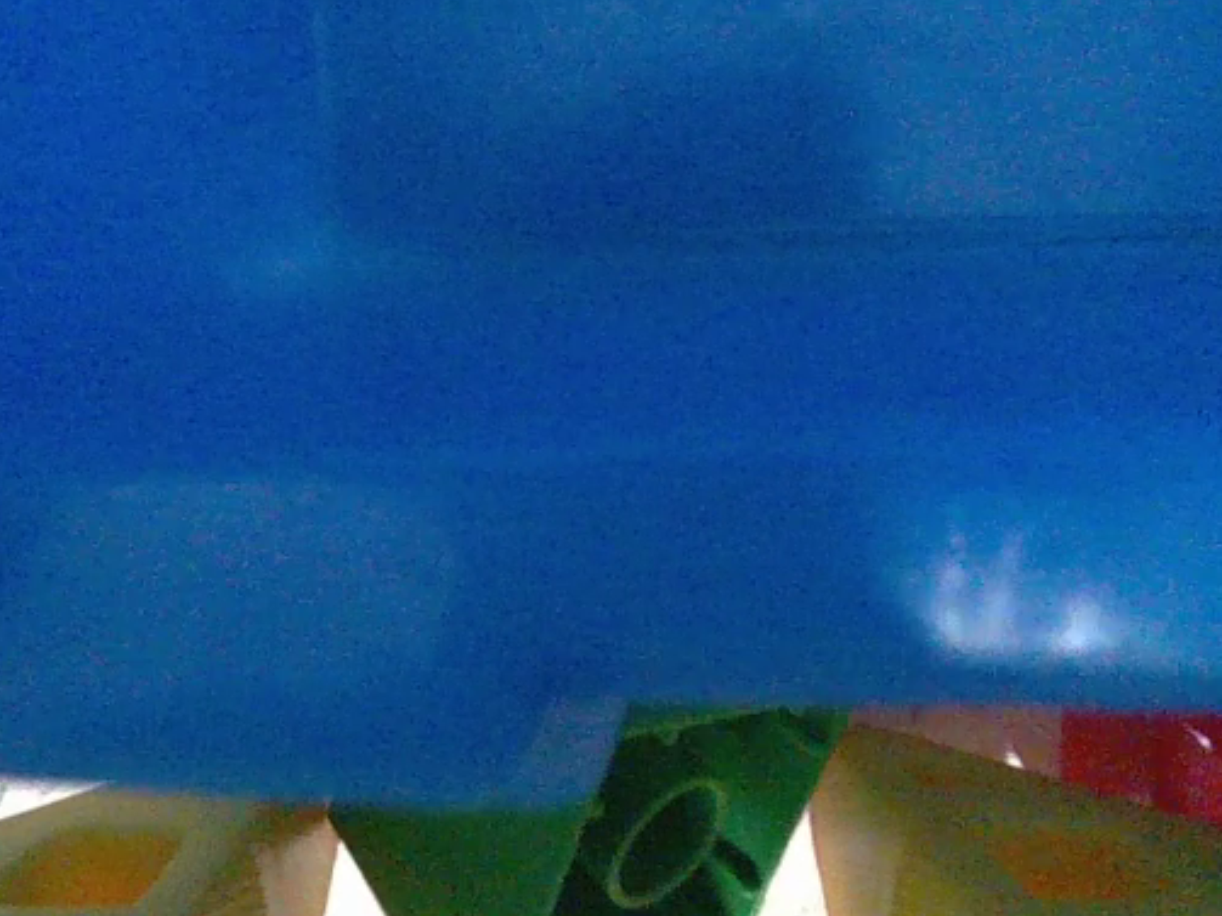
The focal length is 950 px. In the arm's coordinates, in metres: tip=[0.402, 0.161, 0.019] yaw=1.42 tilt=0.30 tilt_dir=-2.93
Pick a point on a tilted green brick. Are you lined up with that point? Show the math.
Tilted green brick: at (606, 863)
Going straight down, the gripper lands at: (574, 776)
Gap right in the image ≈ 0.004 m
Gap up in the image ≈ 0.004 m
Image right, in the arm's axes = (cos(yaw), sin(yaw)) = (cos(1.42), sin(1.42)) = (0.150, 0.989)
Image up, in the arm's axes = (-sin(yaw), cos(yaw)) = (-0.989, 0.150)
Move = gap right × image right + gap up × image up = 0.004 × (0.150, 0.989) + 0.004 × (-0.989, 0.150) = (-0.003, 0.005) m
Goal = tip + move = (0.402, 0.161) + (-0.003, 0.005) = (0.399, 0.166) m
Length of the move = √((-0.003)² + 0.005²) = 0.006 m
Lined up (within 0.02 m)? 0.006 < 0.02, so yes
